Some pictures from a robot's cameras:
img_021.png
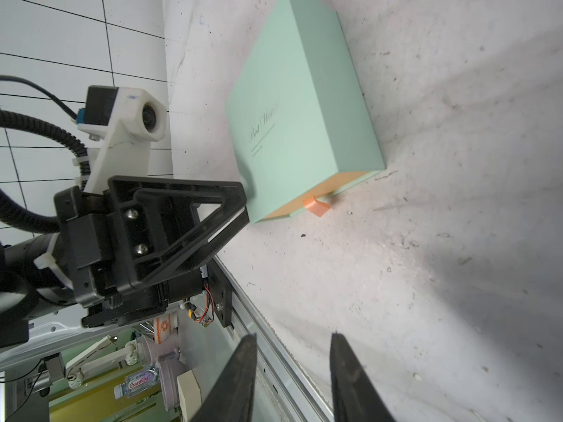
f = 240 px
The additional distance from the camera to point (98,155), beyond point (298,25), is 0.059 metres.
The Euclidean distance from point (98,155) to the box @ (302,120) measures 0.149 metres.
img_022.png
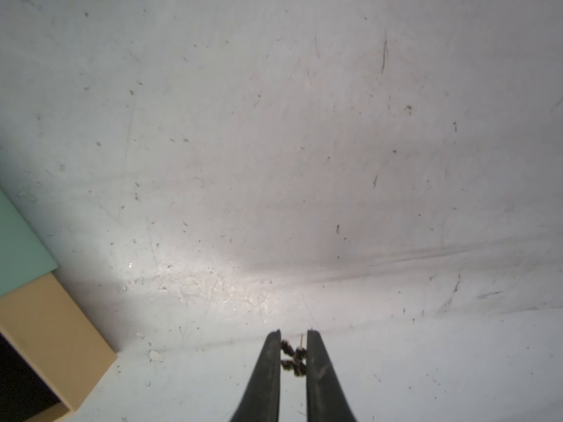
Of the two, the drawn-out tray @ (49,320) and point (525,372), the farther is point (525,372).
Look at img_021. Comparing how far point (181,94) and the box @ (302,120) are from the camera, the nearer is the box @ (302,120).
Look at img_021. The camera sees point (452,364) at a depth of 0.103 metres.
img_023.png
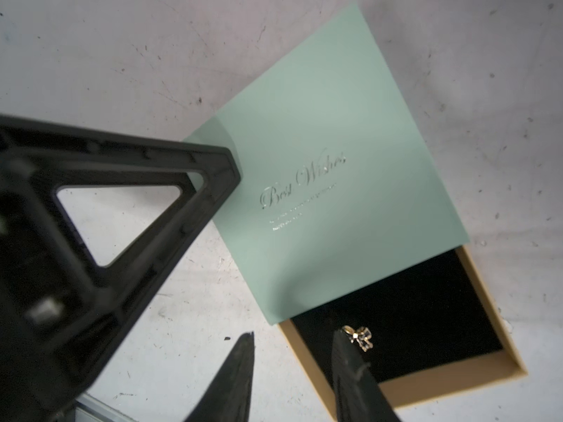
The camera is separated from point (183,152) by 0.089 metres.
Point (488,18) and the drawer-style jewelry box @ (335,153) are 0.091 metres apart.
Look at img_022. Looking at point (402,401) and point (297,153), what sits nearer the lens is point (297,153).
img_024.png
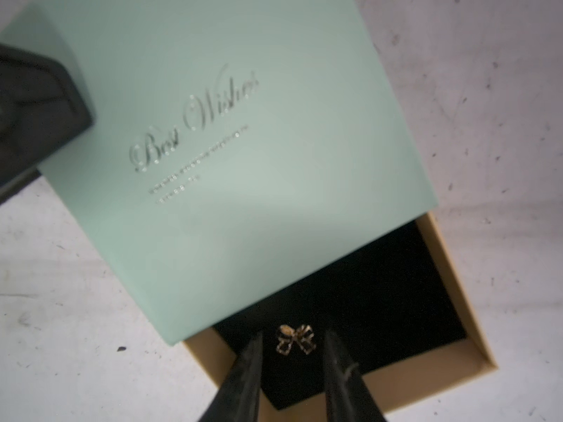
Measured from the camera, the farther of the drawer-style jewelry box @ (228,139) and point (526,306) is point (526,306).
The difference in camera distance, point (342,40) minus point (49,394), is -0.081 metres.
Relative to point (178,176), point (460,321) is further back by 0.024 metres.
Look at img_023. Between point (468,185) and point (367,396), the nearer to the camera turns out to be point (367,396).
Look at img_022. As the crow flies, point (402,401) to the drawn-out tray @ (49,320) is 0.204 metres.
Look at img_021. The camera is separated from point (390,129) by 0.115 metres.
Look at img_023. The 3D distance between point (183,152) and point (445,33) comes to 0.125 metres.
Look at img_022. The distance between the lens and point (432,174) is 0.127 metres.
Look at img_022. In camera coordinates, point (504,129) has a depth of 0.124 metres.
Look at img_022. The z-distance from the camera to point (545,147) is 0.125 metres.
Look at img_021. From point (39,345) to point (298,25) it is 0.437 metres.
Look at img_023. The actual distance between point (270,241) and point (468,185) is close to 0.100 metres.
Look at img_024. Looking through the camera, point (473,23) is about 0.079 metres away.
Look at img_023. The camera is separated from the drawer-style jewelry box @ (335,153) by 0.093 metres.
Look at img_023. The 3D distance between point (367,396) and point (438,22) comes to 0.143 metres.
